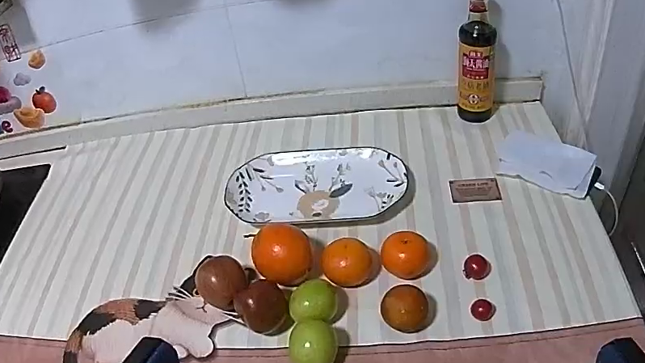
Q1. Which vertical direction in the frame gets the sauce bottle over to the oval patterned plate located at (356, 183)?
A1. Down.

Q2. Does the oval patterned plate located at (356, 183) appear to the left or to the right of the small card in the frame?
A2. Left.

Q3. If the sauce bottle is your reference, is the small card up or down in this image?
A3. Down.

Q4. With the sauce bottle as the reference, is the oval patterned plate located at (356, 183) to its left or right in the image?
A4. Left.

